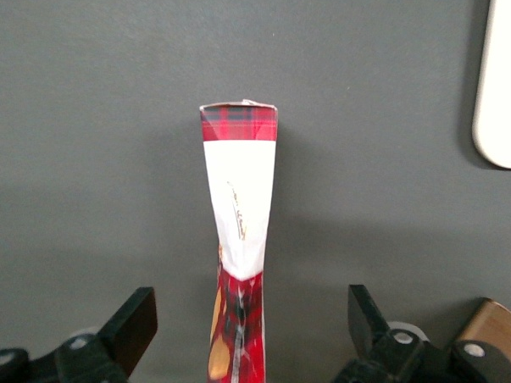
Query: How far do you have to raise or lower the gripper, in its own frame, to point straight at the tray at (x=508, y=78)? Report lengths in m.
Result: 0.119 m up.
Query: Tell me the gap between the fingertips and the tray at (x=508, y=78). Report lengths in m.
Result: Approximately 0.263 m.
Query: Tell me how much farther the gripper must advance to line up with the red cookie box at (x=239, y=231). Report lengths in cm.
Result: Approximately 0.9 cm.
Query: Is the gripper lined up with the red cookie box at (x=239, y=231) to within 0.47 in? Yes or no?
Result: No.
